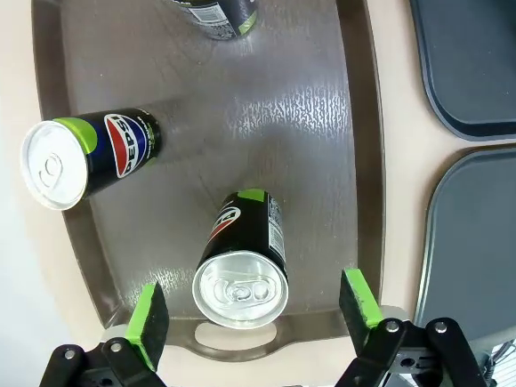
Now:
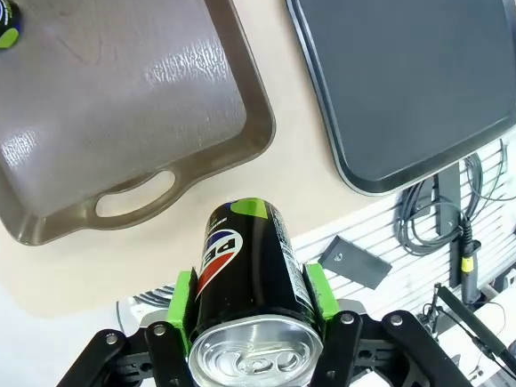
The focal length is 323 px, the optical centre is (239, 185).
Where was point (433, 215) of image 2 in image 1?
hidden
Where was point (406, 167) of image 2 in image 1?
hidden
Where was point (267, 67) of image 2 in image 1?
[387, 260]
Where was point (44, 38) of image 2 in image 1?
[183, 171]
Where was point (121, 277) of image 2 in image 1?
[194, 376]
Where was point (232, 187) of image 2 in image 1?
[319, 343]
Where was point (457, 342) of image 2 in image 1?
out of view
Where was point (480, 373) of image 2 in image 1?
out of view
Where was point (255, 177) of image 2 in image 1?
[341, 340]
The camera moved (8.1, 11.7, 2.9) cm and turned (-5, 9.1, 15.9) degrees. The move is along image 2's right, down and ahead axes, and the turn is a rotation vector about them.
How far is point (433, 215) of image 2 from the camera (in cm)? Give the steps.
In image 1: hidden, so can't triangulate
Estimated depth ≈ 54.7 cm
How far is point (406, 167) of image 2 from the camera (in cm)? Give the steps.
In image 1: hidden, so can't triangulate
Estimated depth ≈ 33.2 cm
